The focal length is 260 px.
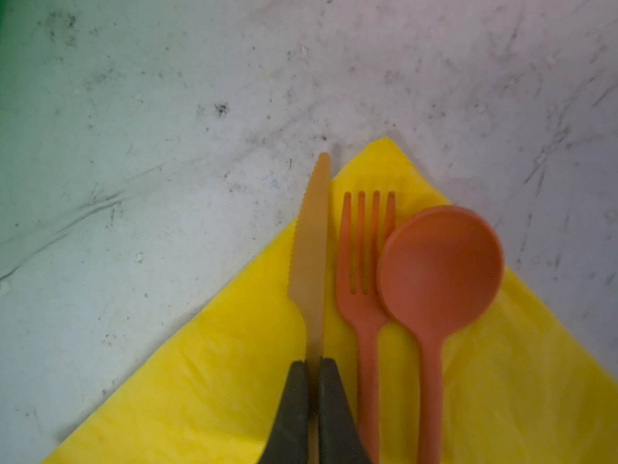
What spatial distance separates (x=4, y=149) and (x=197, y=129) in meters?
0.105

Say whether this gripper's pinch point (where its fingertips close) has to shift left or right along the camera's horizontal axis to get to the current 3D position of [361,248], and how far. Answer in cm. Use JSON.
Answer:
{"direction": "right", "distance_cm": 2.0}

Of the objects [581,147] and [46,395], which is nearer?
[581,147]

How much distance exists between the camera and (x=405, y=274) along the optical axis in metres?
0.091

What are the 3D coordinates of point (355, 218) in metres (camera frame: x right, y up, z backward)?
(0.018, 0.005, -0.098)

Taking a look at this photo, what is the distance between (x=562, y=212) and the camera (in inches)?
3.72

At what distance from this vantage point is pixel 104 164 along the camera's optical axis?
0.403ft

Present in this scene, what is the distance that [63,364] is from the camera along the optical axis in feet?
0.403

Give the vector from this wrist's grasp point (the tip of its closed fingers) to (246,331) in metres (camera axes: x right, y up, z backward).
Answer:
(-0.025, 0.010, -0.010)

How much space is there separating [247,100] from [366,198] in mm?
67

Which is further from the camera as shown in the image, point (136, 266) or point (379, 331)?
point (136, 266)

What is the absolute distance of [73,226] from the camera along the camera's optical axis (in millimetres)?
124

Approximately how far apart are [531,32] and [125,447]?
0.227m

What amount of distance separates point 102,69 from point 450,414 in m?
0.206

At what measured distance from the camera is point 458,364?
0.313 feet

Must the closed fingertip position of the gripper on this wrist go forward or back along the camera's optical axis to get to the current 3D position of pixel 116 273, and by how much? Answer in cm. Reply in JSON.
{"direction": "forward", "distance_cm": 2.5}

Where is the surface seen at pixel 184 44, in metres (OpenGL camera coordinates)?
(-0.058, 0.082, -0.119)

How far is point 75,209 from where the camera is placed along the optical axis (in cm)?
12.4

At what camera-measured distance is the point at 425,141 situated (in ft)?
0.335

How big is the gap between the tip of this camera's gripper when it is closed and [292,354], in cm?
1.0

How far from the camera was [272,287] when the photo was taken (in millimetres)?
106

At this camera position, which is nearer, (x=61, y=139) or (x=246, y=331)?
(x=246, y=331)

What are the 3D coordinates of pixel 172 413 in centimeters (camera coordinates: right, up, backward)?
(-5.6, -7.0, -10.9)

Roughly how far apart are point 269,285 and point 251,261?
0.013m
